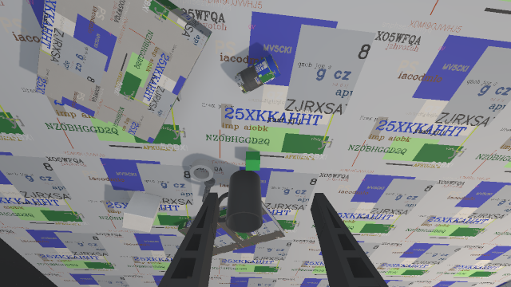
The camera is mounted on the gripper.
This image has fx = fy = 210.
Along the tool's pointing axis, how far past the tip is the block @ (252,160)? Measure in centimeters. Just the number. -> 22.7
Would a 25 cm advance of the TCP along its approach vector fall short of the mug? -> No
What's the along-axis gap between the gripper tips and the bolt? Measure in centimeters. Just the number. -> 23.1
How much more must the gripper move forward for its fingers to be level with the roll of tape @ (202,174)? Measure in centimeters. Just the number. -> 24.6
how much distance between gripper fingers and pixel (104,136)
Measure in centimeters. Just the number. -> 39.9
